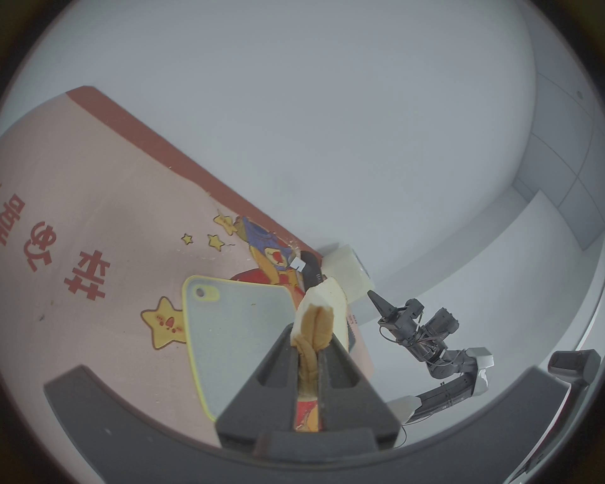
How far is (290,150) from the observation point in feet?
1.394

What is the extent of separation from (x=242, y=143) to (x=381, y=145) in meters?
0.460

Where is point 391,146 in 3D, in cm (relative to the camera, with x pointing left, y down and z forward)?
(-33.1, -34.7, 49.9)

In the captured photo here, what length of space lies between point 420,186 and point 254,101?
0.836 meters

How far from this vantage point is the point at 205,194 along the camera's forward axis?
0.419 meters

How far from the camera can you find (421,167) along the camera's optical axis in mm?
616

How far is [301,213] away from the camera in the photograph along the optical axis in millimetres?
621

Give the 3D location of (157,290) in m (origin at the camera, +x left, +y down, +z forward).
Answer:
(0.208, 0.073, 0.181)

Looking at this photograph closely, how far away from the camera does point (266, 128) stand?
36.1 centimetres

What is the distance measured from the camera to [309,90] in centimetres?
31.4

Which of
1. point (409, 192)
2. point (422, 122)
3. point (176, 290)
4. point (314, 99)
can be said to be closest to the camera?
point (176, 290)

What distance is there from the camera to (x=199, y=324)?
21.6cm

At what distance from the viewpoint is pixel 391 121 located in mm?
423

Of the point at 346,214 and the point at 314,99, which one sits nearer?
the point at 314,99

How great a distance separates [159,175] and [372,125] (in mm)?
605

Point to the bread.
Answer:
[317,317]

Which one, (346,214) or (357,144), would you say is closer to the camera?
(357,144)

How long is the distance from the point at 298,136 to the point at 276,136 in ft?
0.202
